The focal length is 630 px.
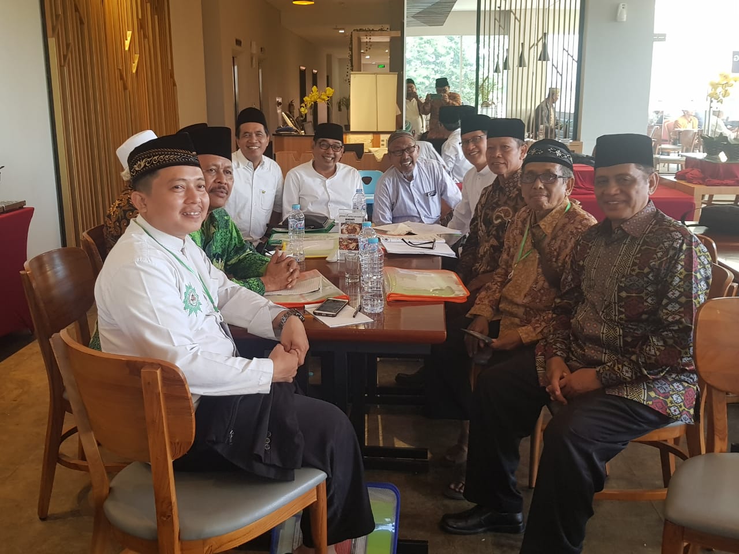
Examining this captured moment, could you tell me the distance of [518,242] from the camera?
2439 mm

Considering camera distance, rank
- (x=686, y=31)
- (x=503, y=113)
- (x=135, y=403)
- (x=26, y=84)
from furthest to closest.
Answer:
(x=686, y=31) > (x=503, y=113) > (x=26, y=84) > (x=135, y=403)

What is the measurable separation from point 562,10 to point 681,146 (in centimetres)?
478

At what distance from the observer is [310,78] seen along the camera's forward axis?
17.2 metres

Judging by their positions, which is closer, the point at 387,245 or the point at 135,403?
the point at 135,403

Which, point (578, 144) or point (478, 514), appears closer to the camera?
point (478, 514)

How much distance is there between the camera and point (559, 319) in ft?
6.75

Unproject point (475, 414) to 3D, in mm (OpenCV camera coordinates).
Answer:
(339, 439, 2023)

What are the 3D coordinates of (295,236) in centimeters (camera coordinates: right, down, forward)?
(-34, -19, 293)

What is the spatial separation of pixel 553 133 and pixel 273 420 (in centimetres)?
718

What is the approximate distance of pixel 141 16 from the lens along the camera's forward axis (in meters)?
6.39

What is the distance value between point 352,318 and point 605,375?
28.7 inches

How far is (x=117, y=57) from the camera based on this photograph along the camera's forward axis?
5809 millimetres

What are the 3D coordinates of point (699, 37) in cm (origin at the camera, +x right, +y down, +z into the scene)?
(640, -464, 1227)

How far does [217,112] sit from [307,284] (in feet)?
24.0

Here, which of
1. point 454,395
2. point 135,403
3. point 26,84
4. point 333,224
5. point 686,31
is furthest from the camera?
point 686,31

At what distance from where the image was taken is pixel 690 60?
41.3 feet

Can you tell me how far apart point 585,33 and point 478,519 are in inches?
265

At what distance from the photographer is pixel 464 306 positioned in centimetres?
275

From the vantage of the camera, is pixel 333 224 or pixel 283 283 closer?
pixel 283 283

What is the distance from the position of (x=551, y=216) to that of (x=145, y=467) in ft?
4.99

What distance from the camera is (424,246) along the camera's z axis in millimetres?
2777

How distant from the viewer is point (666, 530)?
1407 millimetres
